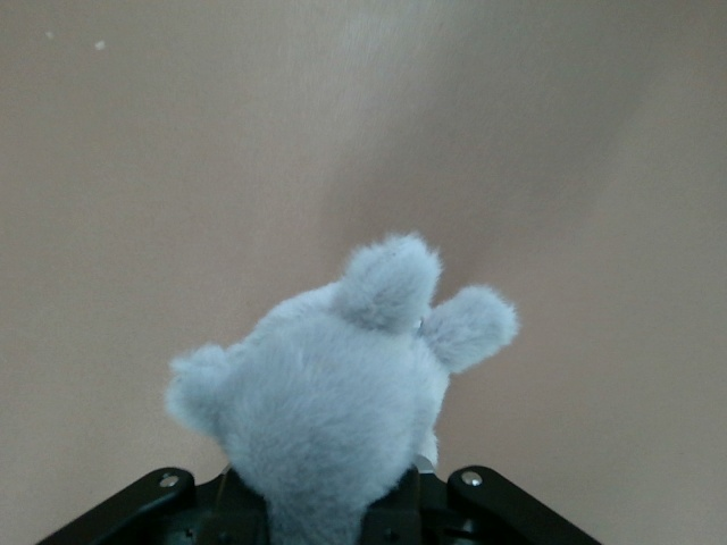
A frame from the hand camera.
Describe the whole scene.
A fuzzy, pale plush toy is held between the black jaws of a gripper at the bottom of the view. Behind it is a plain, brownish-beige surface with a soft shadow and a couple of small light specks near the top left.

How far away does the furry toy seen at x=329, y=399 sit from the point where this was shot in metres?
0.112m

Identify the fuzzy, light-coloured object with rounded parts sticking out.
It is a plush toy.

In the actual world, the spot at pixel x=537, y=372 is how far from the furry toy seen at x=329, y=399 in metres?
0.178m

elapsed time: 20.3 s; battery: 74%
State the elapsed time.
20.3 s

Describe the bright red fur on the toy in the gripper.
The toy's fur isn't red; it is a pale bluish grey.

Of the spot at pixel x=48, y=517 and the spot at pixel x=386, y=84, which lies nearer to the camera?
the spot at pixel x=386, y=84

